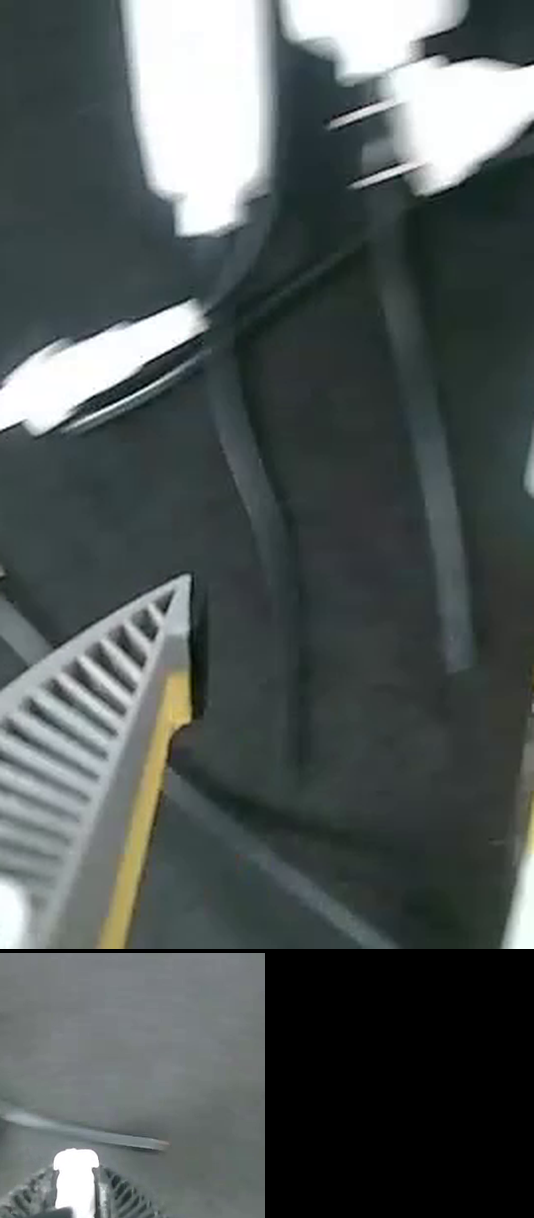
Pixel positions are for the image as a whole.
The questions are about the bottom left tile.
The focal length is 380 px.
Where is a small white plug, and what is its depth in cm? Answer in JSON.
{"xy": [75, 1166], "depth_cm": 12.5}
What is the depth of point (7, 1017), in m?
0.165
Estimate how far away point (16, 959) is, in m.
0.164
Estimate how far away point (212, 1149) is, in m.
0.179
